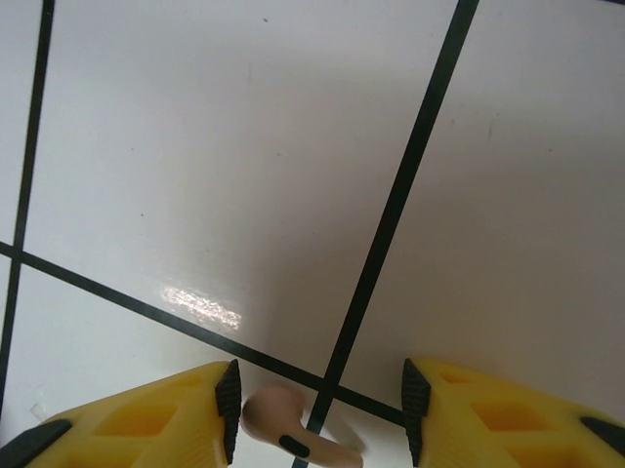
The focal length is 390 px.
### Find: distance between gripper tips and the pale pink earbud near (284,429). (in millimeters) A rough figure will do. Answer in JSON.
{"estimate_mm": 14}

